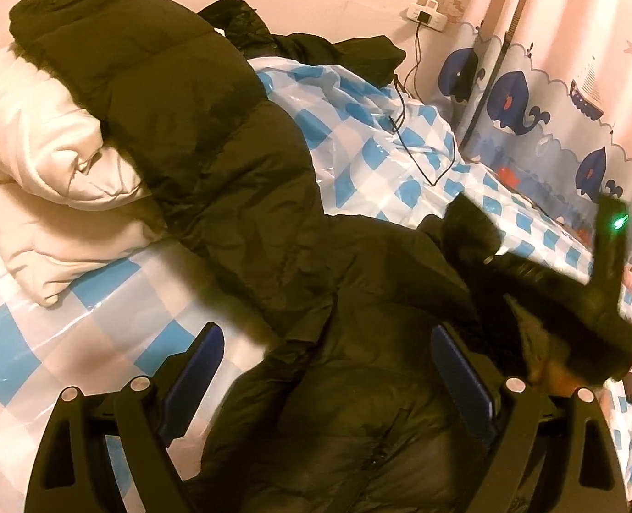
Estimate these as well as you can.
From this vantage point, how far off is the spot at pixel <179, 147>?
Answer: Approx. 15.2 centimeters.
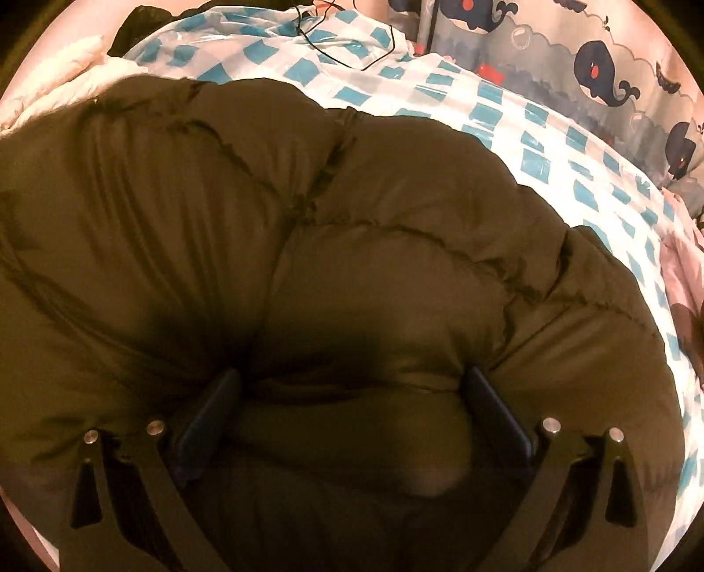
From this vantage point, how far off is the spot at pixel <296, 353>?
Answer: Approx. 10.6 centimeters.
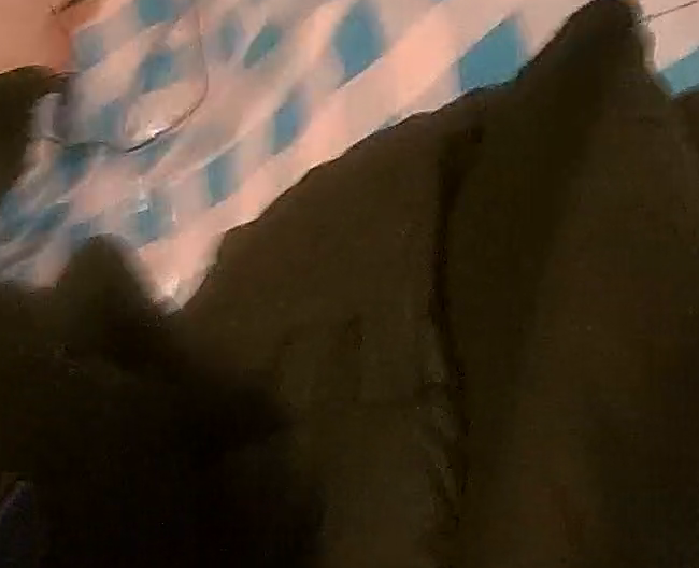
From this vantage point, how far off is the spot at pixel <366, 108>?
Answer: Approx. 44.3 centimeters.
